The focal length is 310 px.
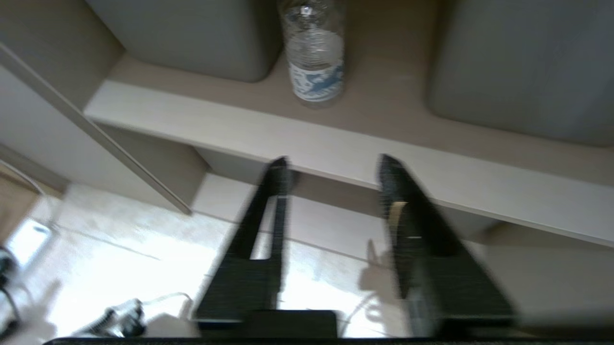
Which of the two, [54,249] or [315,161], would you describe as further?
[54,249]

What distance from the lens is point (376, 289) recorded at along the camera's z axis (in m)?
0.733

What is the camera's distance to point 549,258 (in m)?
0.469

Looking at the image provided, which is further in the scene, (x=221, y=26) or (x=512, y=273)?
(x=512, y=273)

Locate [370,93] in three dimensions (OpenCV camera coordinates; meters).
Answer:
(0.086, -0.113, 0.429)

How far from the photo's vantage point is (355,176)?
0.378 metres

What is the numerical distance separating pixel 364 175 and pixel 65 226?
2.981ft

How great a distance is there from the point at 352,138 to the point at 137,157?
0.421 meters

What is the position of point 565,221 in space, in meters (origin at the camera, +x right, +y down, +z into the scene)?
(0.282, 0.052, 0.335)

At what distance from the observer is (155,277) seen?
779mm

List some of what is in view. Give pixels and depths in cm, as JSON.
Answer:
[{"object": "shelf bottle", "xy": [313, 53], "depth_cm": 34.6}]

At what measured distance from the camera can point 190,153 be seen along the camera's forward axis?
73.9 cm

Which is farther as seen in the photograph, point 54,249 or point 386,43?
point 54,249

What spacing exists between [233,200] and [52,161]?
1.443 ft

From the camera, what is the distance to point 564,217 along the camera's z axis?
0.336 meters

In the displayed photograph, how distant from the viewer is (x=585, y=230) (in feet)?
1.080

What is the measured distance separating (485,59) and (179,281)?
78.3 centimetres

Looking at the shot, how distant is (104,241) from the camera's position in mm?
831
